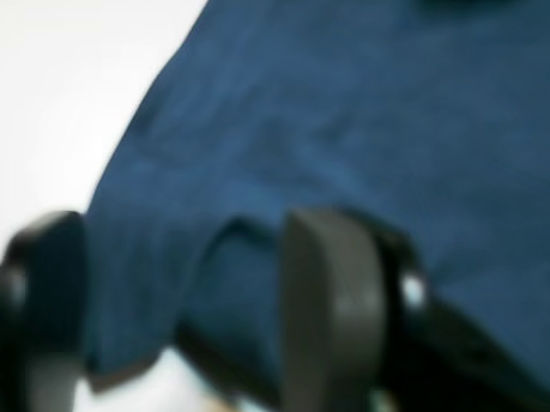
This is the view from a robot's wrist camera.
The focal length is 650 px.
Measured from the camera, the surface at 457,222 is 0.196 meters away.
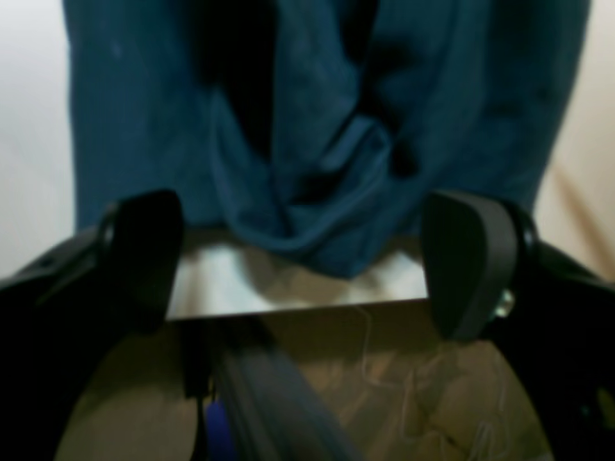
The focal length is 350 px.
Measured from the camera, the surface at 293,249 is 0.145 meters away.
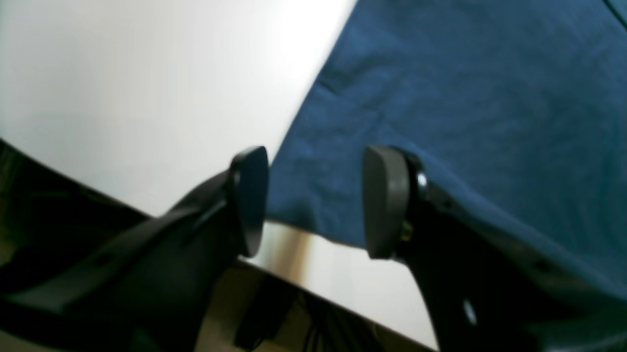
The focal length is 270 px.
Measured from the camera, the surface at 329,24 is 0.167 meters away.
